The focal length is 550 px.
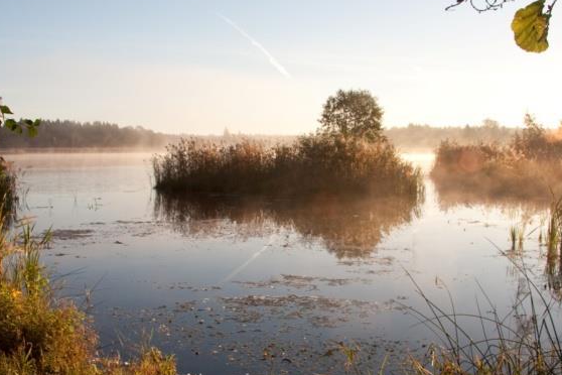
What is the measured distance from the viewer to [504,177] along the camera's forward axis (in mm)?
19046

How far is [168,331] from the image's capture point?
17.5ft

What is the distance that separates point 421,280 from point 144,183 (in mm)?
16461

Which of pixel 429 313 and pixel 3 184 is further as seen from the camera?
pixel 3 184

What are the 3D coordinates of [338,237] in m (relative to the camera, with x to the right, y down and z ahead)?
(1.12, 0.97, 10.50)

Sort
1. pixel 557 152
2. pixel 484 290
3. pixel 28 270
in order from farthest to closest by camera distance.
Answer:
pixel 557 152, pixel 484 290, pixel 28 270

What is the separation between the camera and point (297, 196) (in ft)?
55.6

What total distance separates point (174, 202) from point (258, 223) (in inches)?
193

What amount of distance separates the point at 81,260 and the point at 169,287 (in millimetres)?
2297

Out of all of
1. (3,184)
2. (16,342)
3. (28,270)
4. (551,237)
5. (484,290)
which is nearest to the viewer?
(16,342)

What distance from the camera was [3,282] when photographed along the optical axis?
5.12 metres

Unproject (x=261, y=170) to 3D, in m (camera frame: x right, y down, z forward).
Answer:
(-0.65, -0.54, 18.30)

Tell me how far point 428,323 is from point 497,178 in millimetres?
15416

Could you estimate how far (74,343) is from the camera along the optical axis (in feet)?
14.1

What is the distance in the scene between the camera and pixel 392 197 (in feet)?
54.2

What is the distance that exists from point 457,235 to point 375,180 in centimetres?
637

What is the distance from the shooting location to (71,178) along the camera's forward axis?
23.9 m

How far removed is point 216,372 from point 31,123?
2.34 meters

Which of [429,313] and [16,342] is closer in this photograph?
[16,342]

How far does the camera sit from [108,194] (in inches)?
715

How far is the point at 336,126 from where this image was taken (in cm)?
3083

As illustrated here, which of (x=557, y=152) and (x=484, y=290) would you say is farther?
(x=557, y=152)

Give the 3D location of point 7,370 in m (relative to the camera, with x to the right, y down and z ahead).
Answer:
(-1.79, 1.20, 3.55)
